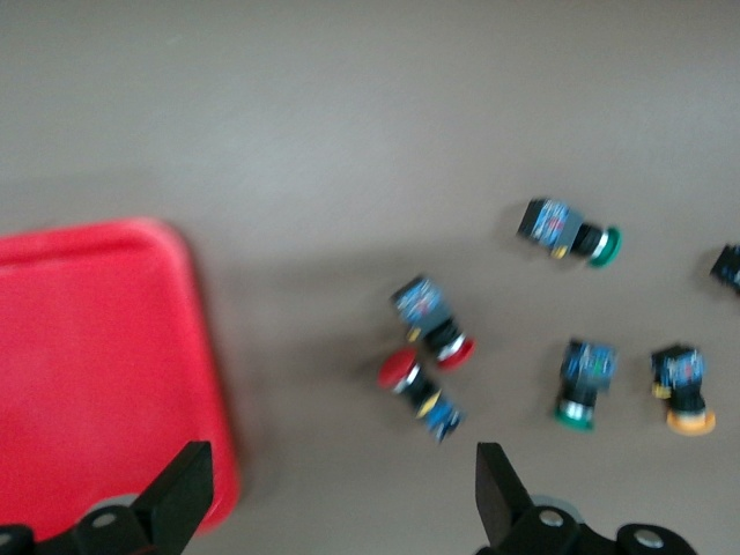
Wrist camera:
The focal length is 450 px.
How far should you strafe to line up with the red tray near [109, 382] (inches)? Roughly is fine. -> 8 in to the left
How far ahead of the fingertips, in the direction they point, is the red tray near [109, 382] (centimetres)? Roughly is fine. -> 21 cm
